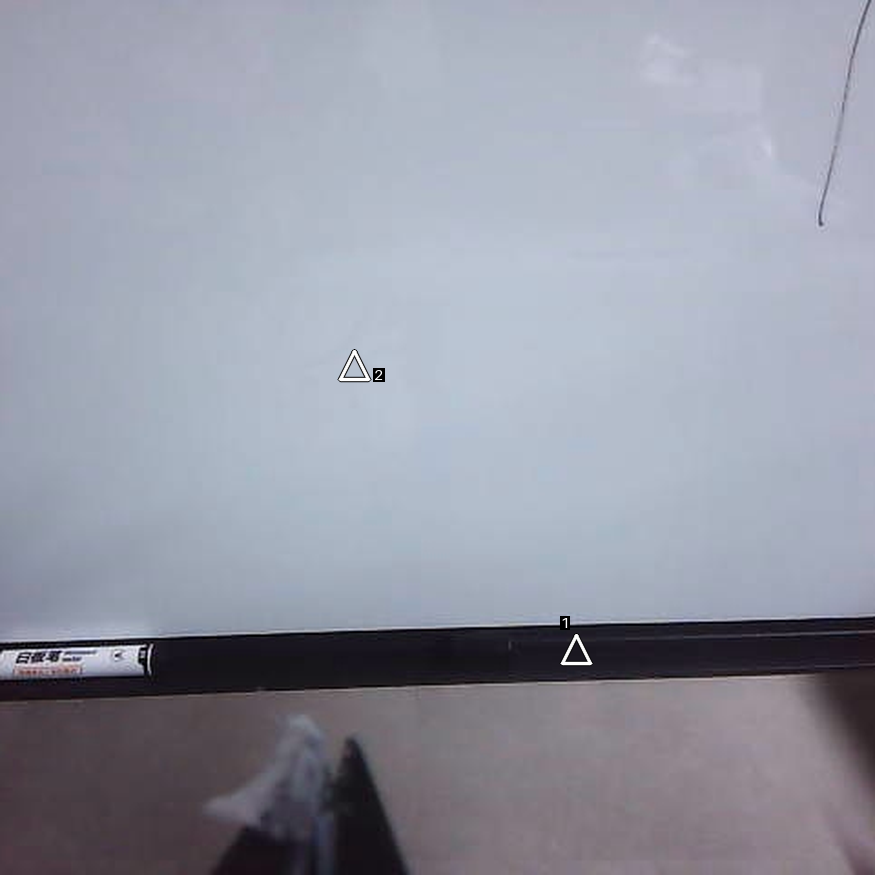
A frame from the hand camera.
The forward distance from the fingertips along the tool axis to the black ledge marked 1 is 28.2 cm.
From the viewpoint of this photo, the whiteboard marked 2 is 38.5 cm away.
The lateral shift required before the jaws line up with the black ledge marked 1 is 10.1 cm to the right.
